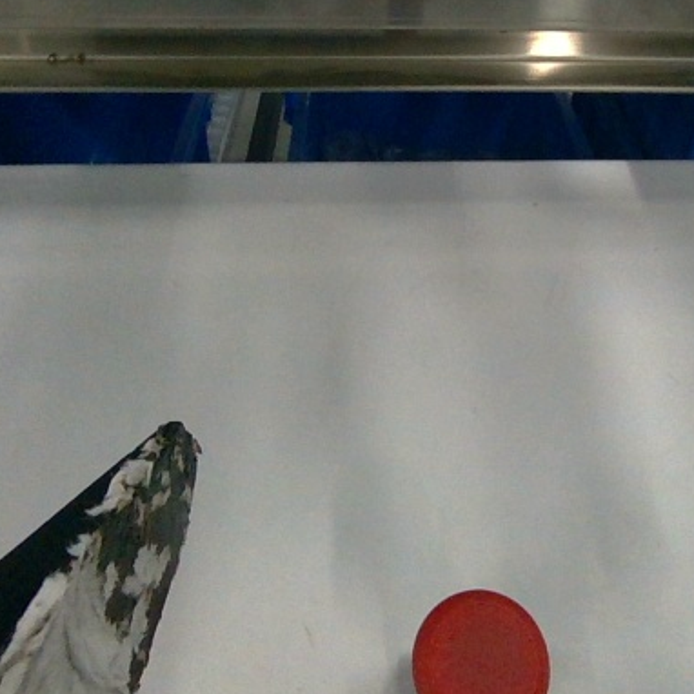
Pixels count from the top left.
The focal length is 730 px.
Hey, is the hand aimed at the round red-capped button to within about 2 in? Return JSON.
=> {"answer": false}
what's the forward distance to the round red-capped button from the fingertips along the gripper's axis
(in inches) Return JSON.
=> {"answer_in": 1.7}
